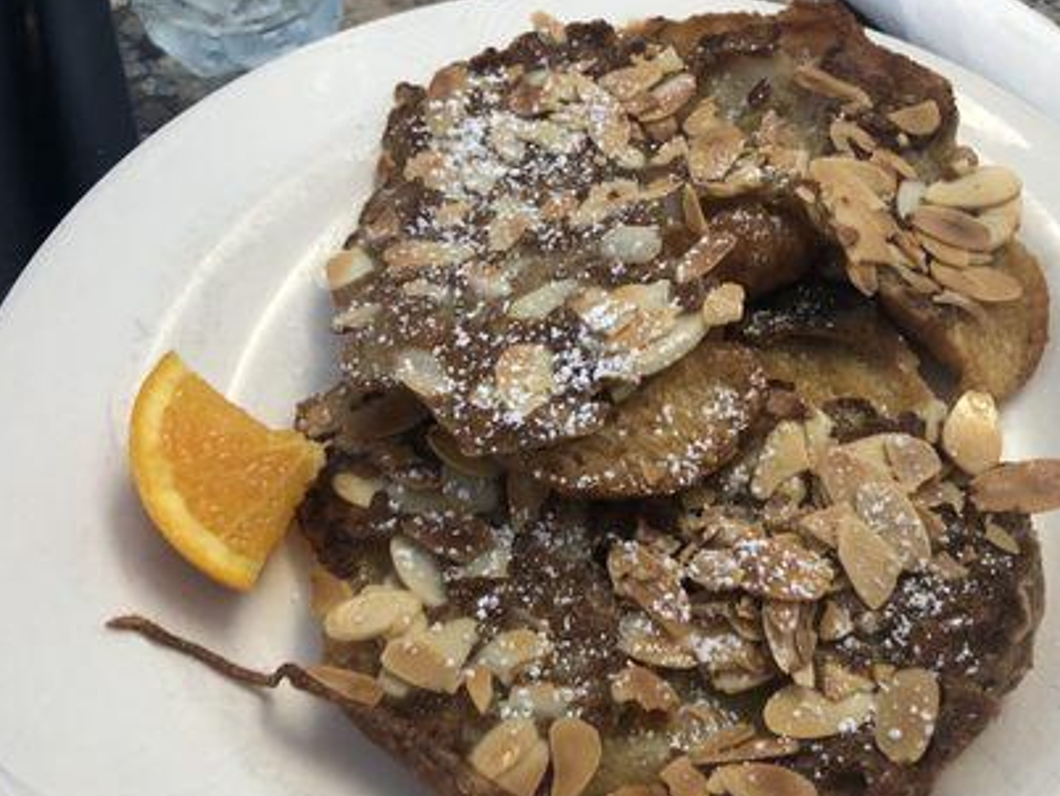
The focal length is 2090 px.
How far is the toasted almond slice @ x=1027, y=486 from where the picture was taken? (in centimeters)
42.8cm

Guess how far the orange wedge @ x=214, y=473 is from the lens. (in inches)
16.6in

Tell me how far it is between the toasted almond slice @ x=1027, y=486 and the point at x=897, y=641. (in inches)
1.8in

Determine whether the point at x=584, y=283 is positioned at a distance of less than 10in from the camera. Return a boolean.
false

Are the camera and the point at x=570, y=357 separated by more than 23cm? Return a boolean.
true

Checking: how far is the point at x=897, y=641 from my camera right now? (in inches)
16.0in

